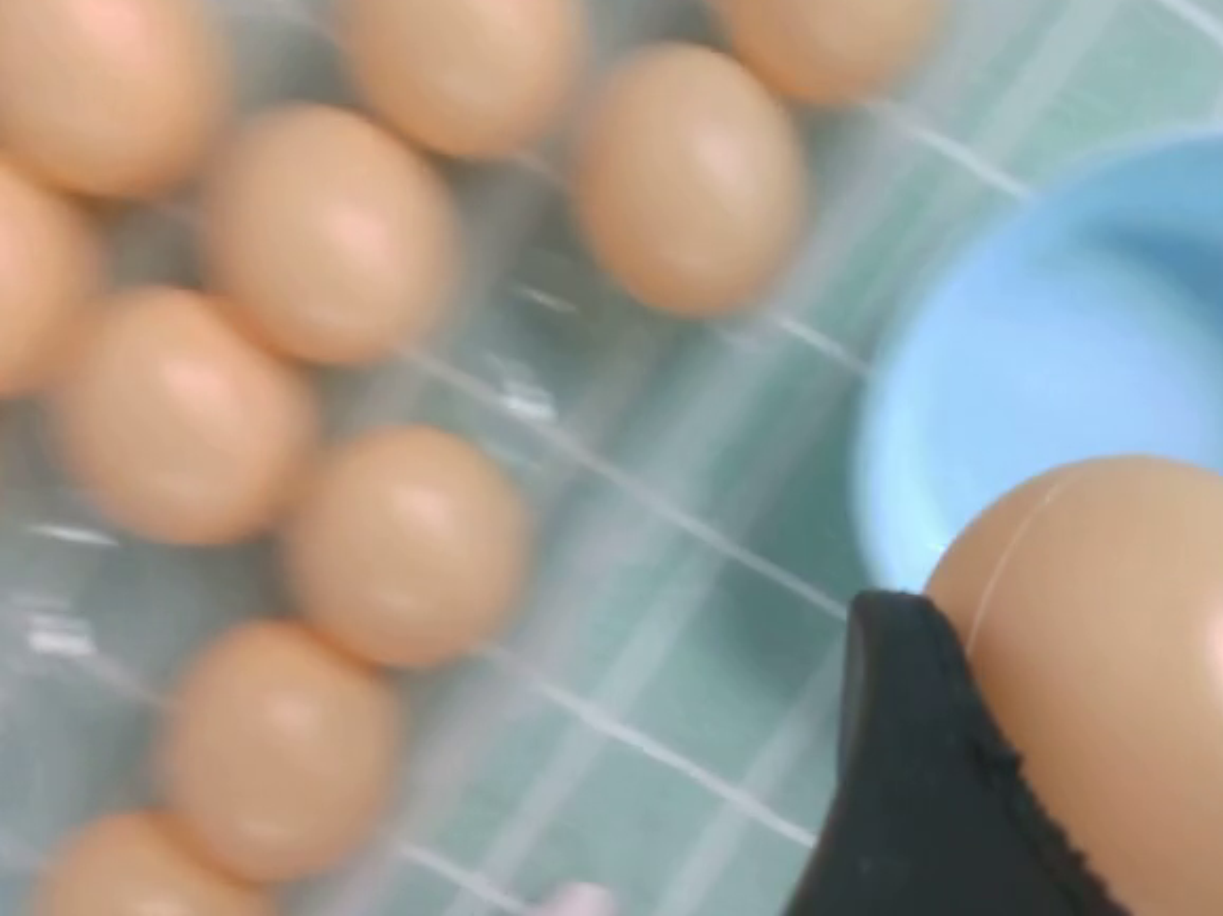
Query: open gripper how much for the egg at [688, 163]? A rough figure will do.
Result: 4 centimeters
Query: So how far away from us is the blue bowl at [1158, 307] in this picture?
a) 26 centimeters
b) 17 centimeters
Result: a)
